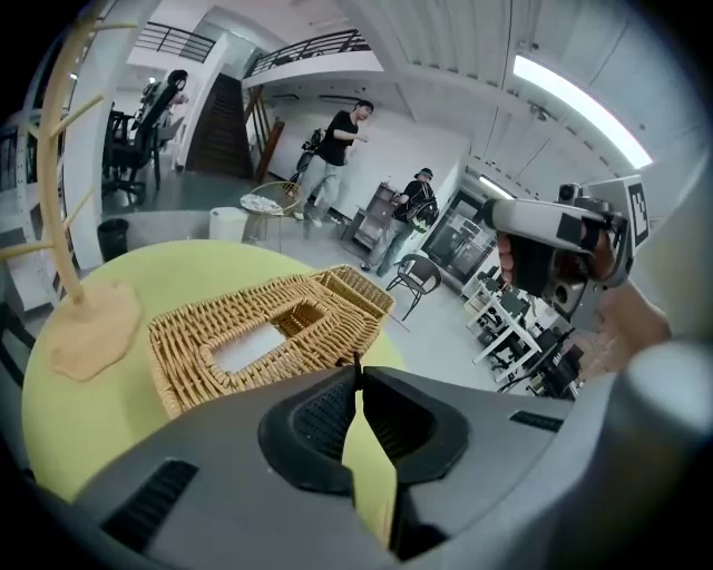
- How far is the point at (392, 233) from where the picture was taken? In metres, please. Reply in plain English.
- 2.23 m, roughly.
- How far is the point at (420, 367) from where the picture was taken? In metres, please. Reply in plain English.
- 1.42 m, roughly.
- From the camera's viewpoint, is the point at (254, 238) closer in than the point at (348, 204)?
- yes
- The point at (453, 381) vs the point at (459, 183): is the first one farther from the camera?
- no
